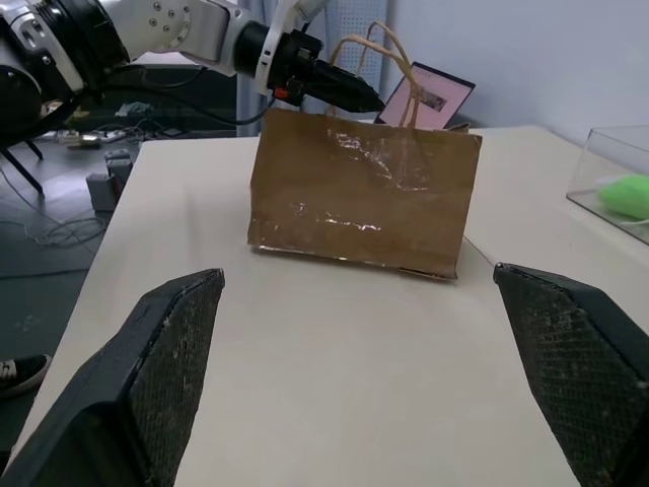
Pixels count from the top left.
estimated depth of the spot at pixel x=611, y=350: 2.5 inches
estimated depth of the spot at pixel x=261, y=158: 16.0 inches
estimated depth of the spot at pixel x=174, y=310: 2.9 inches
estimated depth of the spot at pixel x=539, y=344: 3.3 inches
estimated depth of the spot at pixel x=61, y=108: 12.4 inches
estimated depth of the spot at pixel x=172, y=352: 2.8 inches
